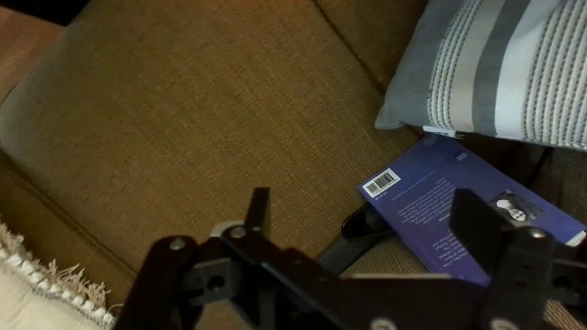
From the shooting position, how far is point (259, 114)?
508 millimetres

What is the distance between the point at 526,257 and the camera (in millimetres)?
96

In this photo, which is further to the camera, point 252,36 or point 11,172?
point 11,172

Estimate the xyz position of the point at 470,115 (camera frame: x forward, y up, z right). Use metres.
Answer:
(0.373, 0.056, 0.194)

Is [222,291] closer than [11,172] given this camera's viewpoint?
Yes

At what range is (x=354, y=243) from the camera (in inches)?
20.89

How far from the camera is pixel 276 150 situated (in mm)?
518

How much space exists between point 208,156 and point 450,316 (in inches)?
18.70

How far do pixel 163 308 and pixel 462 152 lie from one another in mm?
482

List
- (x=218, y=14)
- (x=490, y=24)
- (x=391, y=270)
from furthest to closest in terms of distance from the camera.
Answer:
(x=218, y=14)
(x=391, y=270)
(x=490, y=24)

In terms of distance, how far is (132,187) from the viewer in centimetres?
54.1

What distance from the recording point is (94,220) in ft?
1.85

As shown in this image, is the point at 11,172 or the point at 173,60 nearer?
the point at 173,60

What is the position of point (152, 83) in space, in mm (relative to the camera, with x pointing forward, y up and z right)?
(500, 123, -214)

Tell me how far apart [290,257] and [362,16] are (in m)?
0.47

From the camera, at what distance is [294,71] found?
0.50 m

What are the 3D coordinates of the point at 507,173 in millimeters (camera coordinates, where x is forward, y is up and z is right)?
(467, -10, 293)

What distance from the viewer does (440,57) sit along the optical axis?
1.273 ft

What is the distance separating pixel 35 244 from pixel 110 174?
183 millimetres

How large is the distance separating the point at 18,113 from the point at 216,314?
0.46 meters

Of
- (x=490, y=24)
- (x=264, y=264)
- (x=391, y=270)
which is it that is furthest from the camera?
(x=391, y=270)

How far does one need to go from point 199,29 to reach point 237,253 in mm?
457

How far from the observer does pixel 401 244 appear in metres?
0.47
